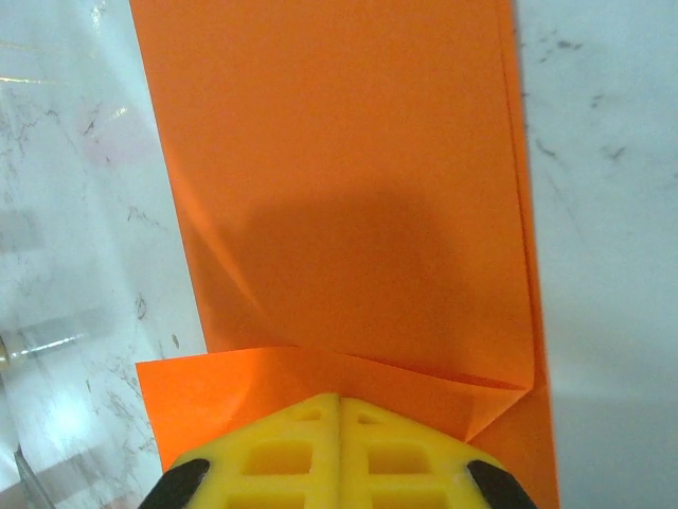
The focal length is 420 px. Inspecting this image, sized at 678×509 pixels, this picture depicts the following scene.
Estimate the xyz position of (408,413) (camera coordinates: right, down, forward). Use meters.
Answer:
(0.013, 0.030, 0.080)

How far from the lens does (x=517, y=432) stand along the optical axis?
66 millimetres

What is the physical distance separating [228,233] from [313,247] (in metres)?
0.031

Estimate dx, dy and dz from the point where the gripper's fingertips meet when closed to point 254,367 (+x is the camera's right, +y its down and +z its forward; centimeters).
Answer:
(-2.2, -0.8, 1.5)

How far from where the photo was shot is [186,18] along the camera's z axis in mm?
101

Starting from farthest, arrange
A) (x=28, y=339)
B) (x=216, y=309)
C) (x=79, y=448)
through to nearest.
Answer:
(x=28, y=339)
(x=79, y=448)
(x=216, y=309)

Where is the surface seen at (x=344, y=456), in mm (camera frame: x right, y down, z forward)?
(1, 31, 65)

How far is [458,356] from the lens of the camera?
71 mm

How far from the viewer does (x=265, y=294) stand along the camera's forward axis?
10.3 cm

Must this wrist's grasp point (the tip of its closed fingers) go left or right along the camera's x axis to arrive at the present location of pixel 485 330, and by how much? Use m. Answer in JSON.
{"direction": "right", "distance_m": 0.023}

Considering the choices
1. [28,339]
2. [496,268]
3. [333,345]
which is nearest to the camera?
[496,268]

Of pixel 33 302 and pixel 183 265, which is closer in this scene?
pixel 183 265

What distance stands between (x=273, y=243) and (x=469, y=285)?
48mm

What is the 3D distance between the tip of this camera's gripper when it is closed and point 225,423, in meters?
0.037

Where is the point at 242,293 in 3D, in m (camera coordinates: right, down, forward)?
(-0.026, 0.009, 0.110)

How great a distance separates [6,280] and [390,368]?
386 mm

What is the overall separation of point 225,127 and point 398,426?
0.253 feet

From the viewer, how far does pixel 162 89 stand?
4.55 inches

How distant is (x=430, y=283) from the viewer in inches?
2.80

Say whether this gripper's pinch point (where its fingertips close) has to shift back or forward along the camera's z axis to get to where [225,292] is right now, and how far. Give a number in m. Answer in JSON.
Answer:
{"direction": "forward", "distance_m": 0.023}

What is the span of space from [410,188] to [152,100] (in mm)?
90

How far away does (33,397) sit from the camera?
0.378 m

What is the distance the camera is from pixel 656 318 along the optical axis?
0.051 m

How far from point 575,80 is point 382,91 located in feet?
0.095

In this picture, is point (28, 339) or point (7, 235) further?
point (28, 339)

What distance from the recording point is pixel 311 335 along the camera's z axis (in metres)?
0.095

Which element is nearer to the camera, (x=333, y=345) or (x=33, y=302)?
(x=333, y=345)
